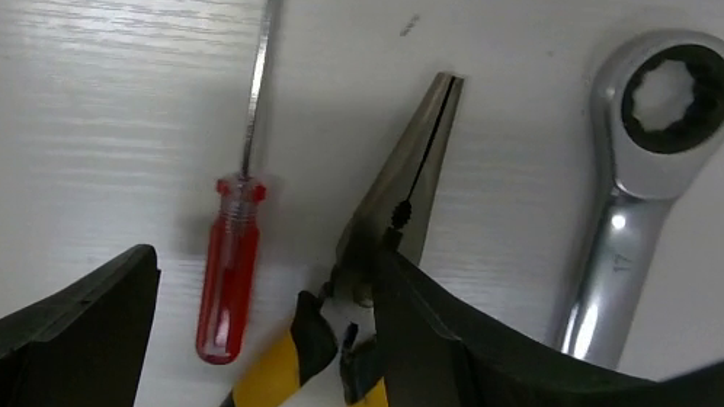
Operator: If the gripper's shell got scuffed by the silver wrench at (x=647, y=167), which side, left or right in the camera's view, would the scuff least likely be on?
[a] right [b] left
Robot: [b]
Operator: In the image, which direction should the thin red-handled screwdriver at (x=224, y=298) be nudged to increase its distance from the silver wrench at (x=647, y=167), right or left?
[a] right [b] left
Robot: [b]
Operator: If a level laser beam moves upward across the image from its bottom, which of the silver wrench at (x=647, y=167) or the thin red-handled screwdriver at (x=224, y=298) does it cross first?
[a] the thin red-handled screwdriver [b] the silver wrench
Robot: [a]
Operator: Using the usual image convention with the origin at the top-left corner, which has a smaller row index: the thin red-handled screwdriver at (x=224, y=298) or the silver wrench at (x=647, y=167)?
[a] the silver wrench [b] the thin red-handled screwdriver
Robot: [a]
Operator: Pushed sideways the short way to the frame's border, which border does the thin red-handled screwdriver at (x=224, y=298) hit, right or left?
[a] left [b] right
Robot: [a]
